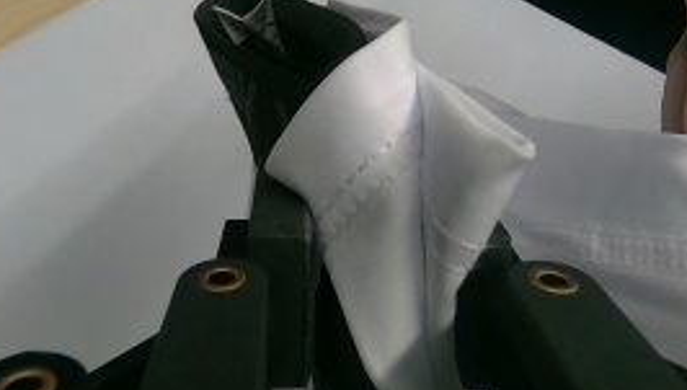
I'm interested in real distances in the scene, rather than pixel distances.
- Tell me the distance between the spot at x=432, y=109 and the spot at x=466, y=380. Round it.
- Around 4 cm, point to point.
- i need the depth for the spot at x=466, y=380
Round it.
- Looks like 9 cm.
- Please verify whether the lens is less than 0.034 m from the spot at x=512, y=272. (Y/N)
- N
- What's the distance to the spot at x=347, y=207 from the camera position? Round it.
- It's roughly 9 cm from the lens.
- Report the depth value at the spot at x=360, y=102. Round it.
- Roughly 9 cm.
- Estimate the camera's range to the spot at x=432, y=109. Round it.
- About 9 cm from the camera.
